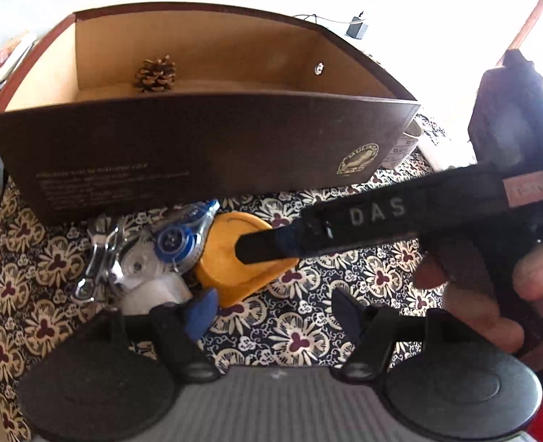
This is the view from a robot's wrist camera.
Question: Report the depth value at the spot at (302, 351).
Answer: 16.3 centimetres.

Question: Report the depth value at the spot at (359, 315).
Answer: 10.0 centimetres.

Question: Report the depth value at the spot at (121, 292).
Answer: 14.1 centimetres.

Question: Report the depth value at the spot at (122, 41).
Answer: 21.0 centimetres.

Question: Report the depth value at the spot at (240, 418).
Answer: 4.5 centimetres.

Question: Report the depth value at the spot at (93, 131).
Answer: 10.4 centimetres.

